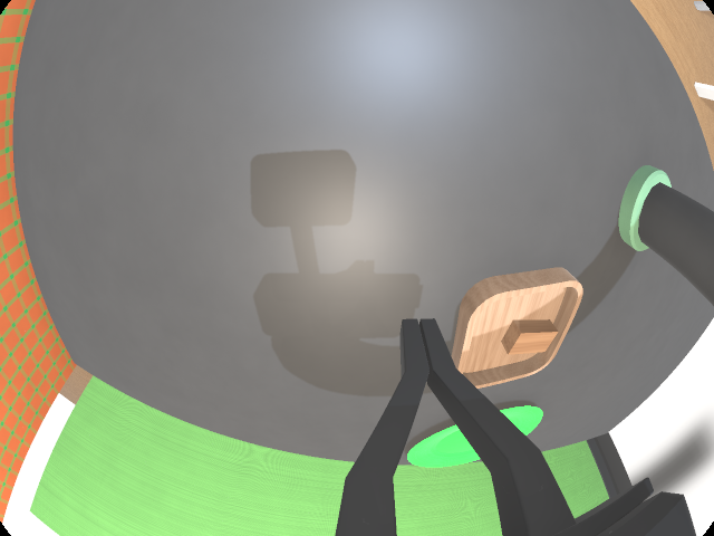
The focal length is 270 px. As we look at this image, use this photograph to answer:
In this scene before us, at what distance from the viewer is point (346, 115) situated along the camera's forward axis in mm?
145

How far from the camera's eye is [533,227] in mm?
184

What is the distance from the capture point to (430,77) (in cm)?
13.2

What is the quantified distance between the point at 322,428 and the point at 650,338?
0.642 metres

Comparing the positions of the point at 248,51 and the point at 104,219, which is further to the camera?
the point at 104,219

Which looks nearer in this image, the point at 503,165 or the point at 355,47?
the point at 355,47

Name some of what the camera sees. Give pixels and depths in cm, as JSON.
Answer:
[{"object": "plate", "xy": [459, 447], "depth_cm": 40.3}, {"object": "block", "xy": [529, 336], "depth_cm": 21.9}, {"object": "tray", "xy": [501, 316], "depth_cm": 22.8}]

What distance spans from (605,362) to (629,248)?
0.248 meters

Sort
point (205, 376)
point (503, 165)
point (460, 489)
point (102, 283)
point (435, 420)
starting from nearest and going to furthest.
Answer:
point (503, 165)
point (102, 283)
point (205, 376)
point (435, 420)
point (460, 489)

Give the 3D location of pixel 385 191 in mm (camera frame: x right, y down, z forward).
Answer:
(18, -50, 171)

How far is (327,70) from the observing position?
0.427 ft

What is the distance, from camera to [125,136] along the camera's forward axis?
0.137m

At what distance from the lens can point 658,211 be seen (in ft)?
0.421

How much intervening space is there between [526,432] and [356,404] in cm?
36.6

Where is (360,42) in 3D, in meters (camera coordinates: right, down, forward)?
(0.002, -0.131, 0.121)

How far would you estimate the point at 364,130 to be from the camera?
0.493 ft

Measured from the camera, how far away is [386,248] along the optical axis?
19.3cm

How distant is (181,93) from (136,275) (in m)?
0.172
